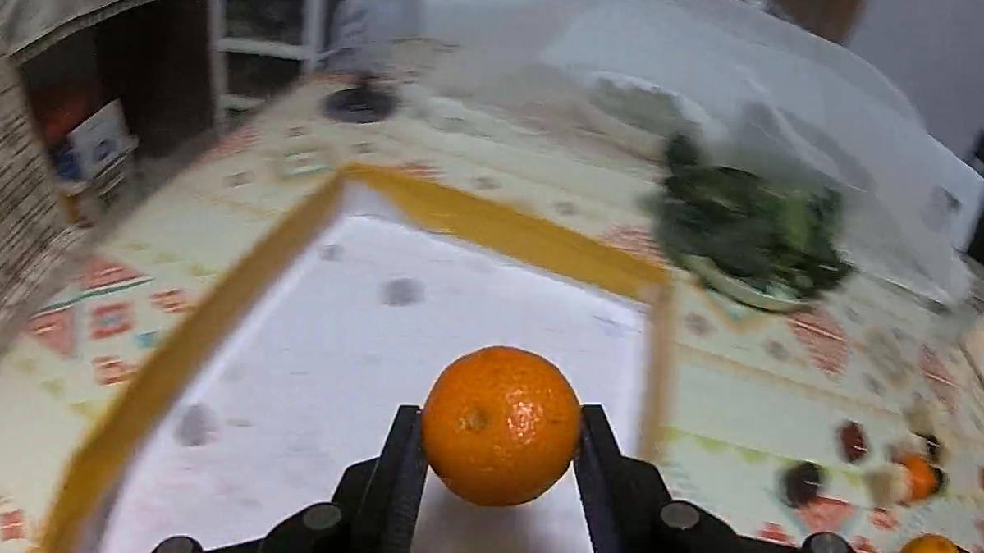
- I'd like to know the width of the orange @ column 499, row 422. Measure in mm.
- ~34 mm
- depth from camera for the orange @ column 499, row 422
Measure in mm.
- ~100 mm
